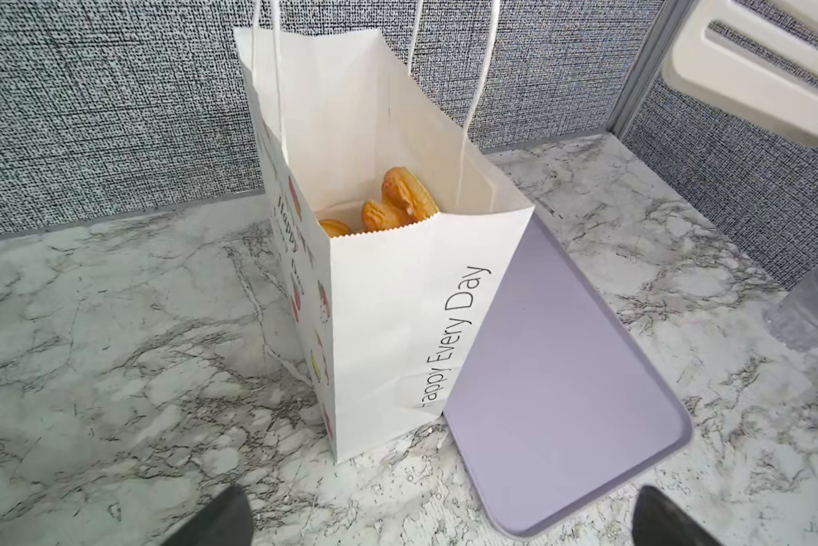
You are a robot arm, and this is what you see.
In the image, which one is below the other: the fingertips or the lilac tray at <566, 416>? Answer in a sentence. In the image, the fingertips are below the lilac tray at <566, 416>.
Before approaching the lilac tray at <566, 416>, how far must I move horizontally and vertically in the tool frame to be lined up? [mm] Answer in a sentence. The gripper should go 145 millimeters to the right and 225 millimeters down.
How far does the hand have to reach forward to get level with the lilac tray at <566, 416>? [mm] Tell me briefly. 261 millimeters in the pointing direction.
